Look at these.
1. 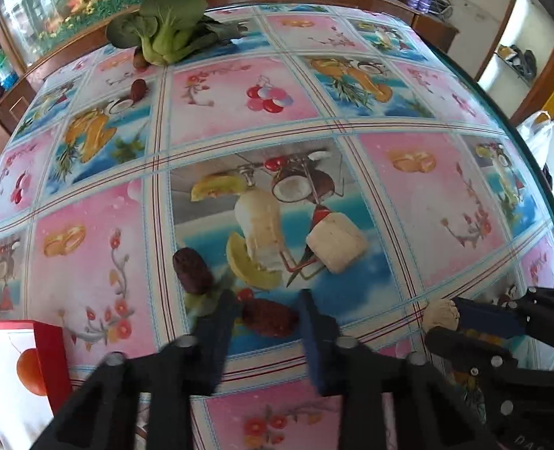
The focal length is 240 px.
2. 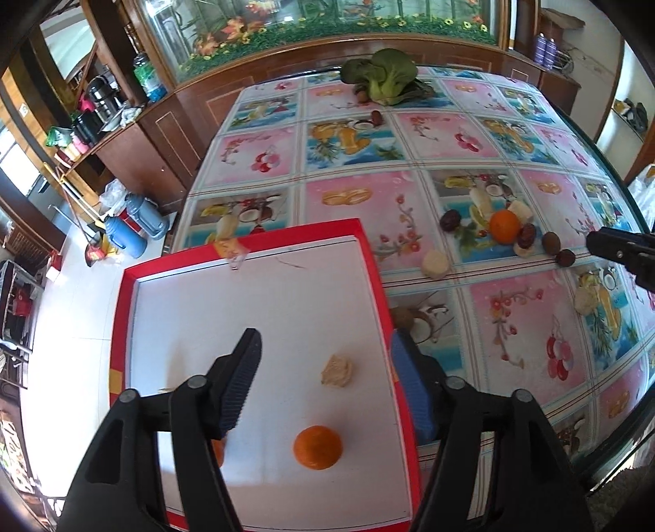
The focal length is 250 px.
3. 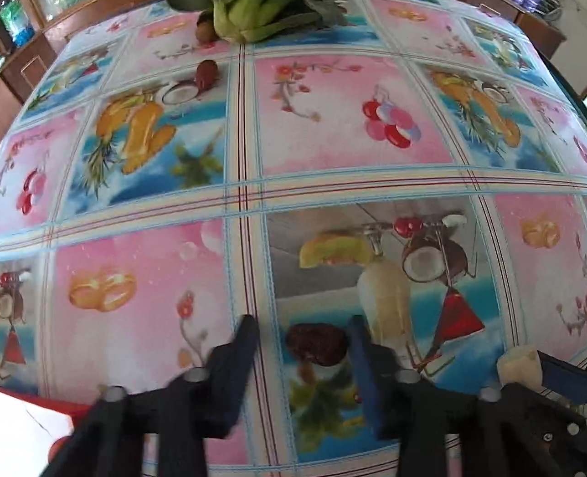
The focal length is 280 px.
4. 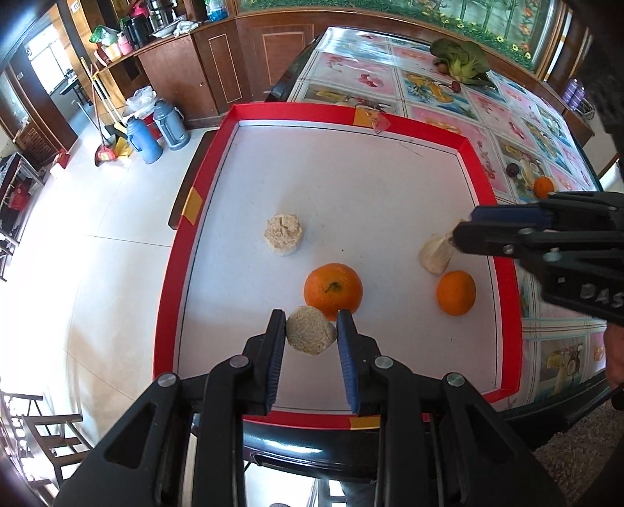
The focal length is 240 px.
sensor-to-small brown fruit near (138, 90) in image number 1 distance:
192 millimeters
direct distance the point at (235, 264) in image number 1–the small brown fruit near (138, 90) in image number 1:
212 millimeters
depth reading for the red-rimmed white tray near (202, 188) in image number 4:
173 millimeters
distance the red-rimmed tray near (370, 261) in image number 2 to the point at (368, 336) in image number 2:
60 millimeters
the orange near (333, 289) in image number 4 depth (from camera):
132 millimeters
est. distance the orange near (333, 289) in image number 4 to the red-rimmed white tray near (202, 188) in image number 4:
129 millimeters
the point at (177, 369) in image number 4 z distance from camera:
139 millimeters
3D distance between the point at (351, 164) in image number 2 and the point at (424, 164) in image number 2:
91 millimeters
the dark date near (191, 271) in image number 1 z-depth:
117 millimeters
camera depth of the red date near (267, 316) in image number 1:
110 millimeters
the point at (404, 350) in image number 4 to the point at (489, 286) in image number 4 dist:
102 millimeters
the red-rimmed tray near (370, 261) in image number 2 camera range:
202 millimeters
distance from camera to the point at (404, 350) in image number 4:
149 millimeters
